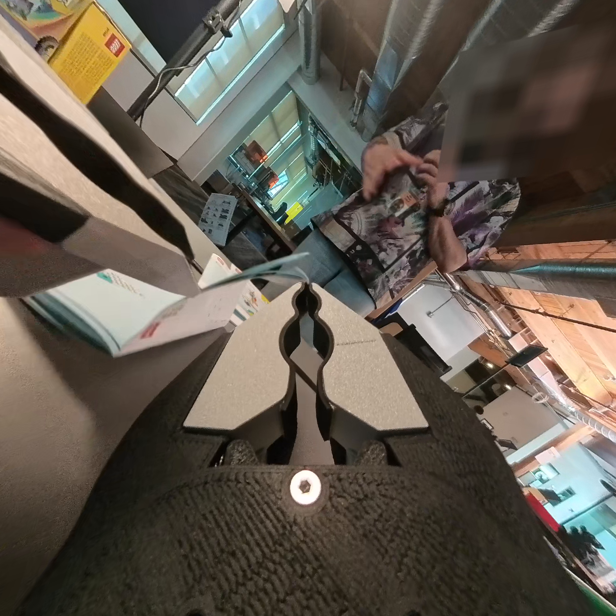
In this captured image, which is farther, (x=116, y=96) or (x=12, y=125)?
(x=116, y=96)

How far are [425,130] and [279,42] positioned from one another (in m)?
5.027

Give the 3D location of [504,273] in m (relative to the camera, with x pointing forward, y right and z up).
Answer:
(3.579, 2.721, 0.478)

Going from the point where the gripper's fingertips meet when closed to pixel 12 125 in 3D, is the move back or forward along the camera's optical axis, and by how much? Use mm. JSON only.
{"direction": "back", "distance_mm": 83}

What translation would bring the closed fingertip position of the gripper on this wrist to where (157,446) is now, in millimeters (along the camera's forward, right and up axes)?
(-92, -35, -46)

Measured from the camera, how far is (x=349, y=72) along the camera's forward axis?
4129 mm

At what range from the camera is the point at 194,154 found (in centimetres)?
463.0

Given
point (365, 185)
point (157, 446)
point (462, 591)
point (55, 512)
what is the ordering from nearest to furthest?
point (462, 591) → point (157, 446) → point (55, 512) → point (365, 185)

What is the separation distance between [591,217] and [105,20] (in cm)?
364.0

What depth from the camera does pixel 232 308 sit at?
301 millimetres

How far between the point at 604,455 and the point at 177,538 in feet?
25.864

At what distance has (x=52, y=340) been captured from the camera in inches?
5.72

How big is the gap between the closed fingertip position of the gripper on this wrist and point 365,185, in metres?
0.871

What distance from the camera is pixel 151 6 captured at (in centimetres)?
139.4

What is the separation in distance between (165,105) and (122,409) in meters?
4.985

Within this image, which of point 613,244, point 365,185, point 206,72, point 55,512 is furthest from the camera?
point 206,72

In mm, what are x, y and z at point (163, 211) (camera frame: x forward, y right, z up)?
(130, -73, 48)

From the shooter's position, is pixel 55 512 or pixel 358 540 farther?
pixel 55 512

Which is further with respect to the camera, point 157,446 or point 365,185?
point 365,185

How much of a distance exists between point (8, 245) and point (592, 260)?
3835 millimetres

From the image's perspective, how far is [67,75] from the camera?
27.5cm

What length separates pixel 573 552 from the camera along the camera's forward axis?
8.923ft

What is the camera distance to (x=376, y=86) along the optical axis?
320.7 cm

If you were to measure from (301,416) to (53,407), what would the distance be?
0.239 metres

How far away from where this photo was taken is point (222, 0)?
54.6 centimetres

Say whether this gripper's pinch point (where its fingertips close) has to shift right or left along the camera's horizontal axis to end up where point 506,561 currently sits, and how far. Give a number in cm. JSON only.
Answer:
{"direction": "right", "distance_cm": 3.2}

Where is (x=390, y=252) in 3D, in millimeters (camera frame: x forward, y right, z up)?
(912, 291, 195)
